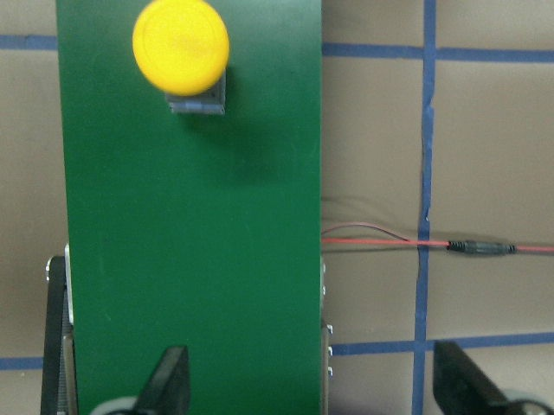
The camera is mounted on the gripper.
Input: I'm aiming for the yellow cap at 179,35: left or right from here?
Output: left
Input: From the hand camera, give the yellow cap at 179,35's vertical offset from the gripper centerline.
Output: up: 125 mm
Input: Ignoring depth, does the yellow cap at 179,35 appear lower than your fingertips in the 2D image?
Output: no
